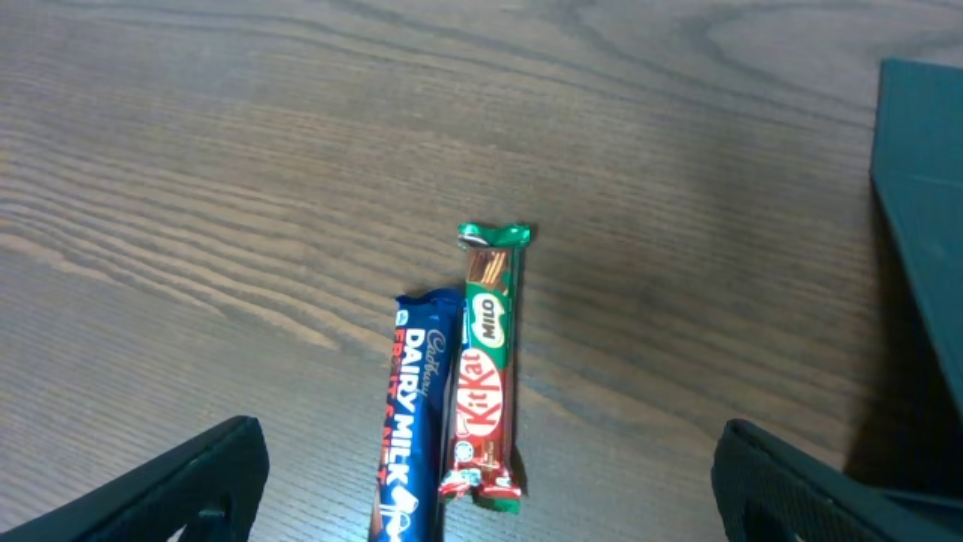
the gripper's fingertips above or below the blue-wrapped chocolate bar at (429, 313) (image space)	below
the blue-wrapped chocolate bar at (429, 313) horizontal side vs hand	left
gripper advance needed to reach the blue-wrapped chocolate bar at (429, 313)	0.14 metres
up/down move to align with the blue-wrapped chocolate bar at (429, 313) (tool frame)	0.06 metres down
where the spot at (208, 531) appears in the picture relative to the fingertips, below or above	below
